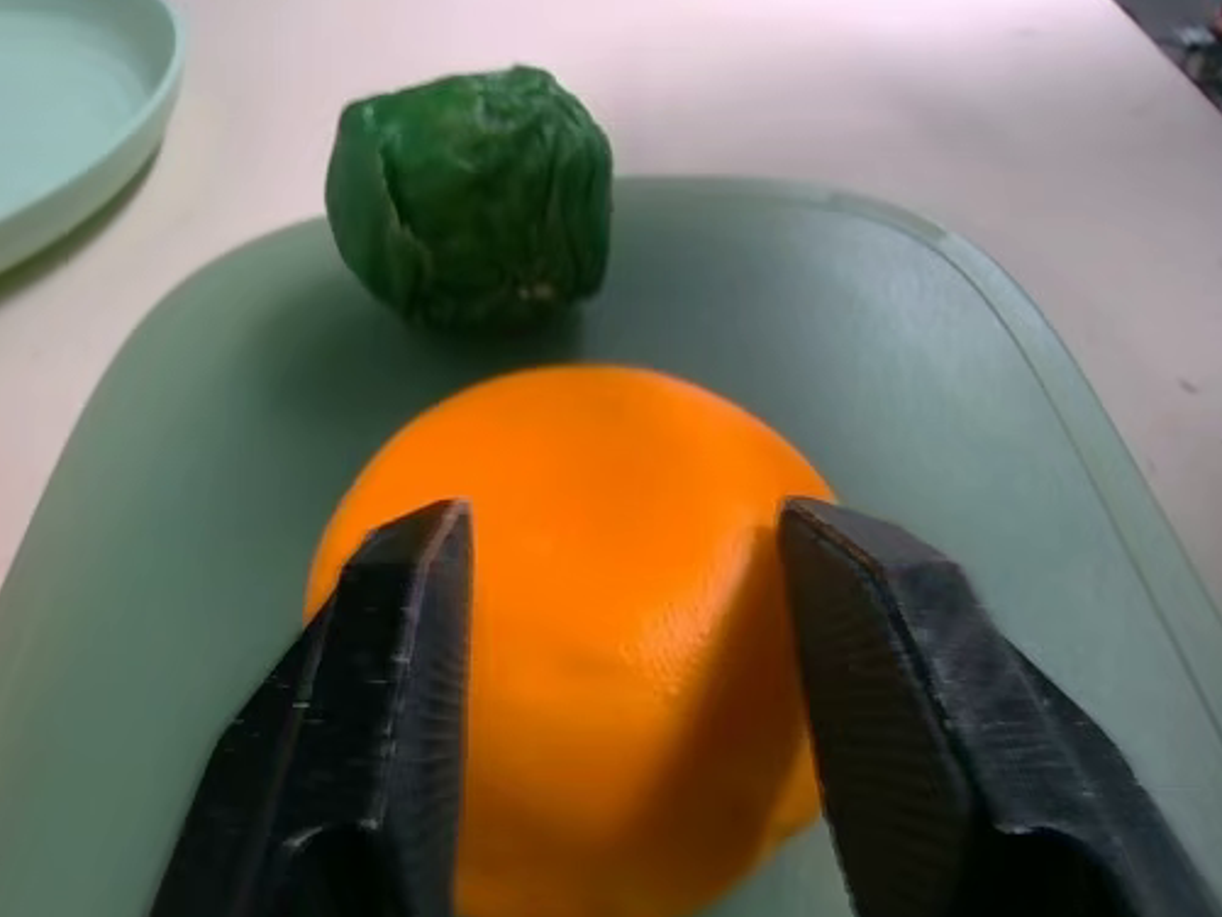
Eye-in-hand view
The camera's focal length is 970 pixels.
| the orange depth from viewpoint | 9 centimetres |
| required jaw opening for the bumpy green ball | 6 centimetres |
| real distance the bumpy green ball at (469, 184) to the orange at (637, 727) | 12 centimetres |
